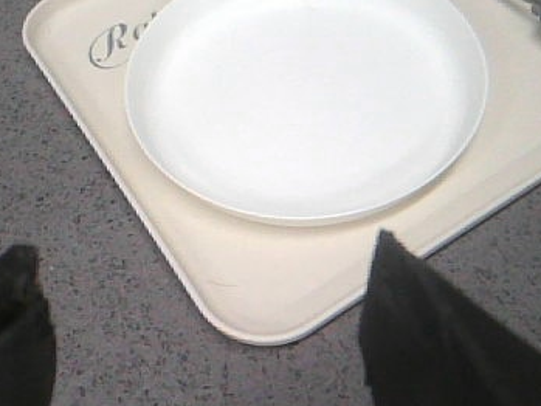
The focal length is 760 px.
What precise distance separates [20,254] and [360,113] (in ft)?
1.003

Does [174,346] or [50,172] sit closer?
[174,346]

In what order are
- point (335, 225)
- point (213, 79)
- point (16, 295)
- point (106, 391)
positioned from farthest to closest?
point (213, 79)
point (335, 225)
point (106, 391)
point (16, 295)

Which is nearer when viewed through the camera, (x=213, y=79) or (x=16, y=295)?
(x=16, y=295)

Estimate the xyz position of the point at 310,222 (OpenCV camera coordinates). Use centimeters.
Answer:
(1.8, 0.9, 35.1)

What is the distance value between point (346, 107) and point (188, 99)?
3.32 inches

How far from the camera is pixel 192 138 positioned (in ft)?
1.278

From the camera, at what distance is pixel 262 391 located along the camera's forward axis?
319 millimetres

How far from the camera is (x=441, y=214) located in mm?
359

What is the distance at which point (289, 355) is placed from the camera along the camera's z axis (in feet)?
1.072

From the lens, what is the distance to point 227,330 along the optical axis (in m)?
0.325

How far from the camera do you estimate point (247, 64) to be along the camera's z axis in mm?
416

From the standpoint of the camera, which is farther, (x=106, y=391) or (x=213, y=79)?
(x=213, y=79)

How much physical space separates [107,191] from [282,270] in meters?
0.099

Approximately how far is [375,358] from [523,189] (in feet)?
0.868

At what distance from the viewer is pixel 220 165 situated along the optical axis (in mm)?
379

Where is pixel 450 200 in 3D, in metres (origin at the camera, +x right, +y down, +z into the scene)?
(0.083, -0.002, 0.363)

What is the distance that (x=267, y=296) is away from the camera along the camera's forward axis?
13.42 inches

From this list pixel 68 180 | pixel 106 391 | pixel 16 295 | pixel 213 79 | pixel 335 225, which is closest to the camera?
pixel 16 295

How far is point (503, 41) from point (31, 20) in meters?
0.269

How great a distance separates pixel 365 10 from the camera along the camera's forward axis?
17.01 inches

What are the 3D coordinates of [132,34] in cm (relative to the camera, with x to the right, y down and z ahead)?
(-8.2, -10.0, 44.0)

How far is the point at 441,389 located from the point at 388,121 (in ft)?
0.991
